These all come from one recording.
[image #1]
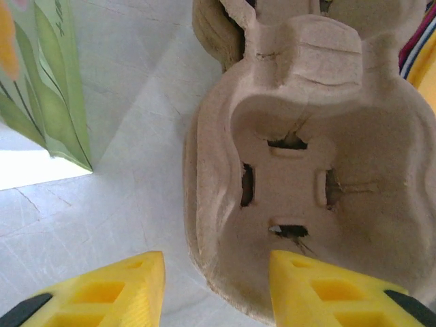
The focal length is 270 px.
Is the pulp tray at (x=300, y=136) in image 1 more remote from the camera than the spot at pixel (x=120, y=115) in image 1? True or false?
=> False.
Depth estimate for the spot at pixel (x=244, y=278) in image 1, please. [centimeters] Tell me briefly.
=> Close to 9.6 centimeters.
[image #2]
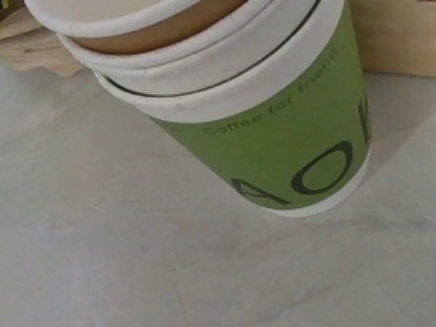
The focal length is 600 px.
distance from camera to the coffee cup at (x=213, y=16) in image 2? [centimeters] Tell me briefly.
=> Looks like 14.7 centimeters.
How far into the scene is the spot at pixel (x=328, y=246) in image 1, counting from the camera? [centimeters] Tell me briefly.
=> Looks like 13.4 centimeters.
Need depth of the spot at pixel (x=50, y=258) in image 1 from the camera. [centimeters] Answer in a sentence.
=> Its depth is about 14.8 centimeters.
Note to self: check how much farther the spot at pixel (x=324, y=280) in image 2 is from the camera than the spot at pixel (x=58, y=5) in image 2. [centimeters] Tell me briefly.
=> Something like 7.6 centimeters.
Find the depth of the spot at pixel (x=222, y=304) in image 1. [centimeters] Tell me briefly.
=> About 15.6 centimeters.
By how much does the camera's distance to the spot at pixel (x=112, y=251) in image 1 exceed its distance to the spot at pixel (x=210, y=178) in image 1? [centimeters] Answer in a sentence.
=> It's 5.8 centimeters farther away.
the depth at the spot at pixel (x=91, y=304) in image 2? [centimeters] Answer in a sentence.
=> The camera is 28.3 centimeters from the spot at pixel (x=91, y=304) in image 2.
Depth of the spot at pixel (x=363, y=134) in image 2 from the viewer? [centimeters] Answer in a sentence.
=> It's about 23.7 centimeters away.
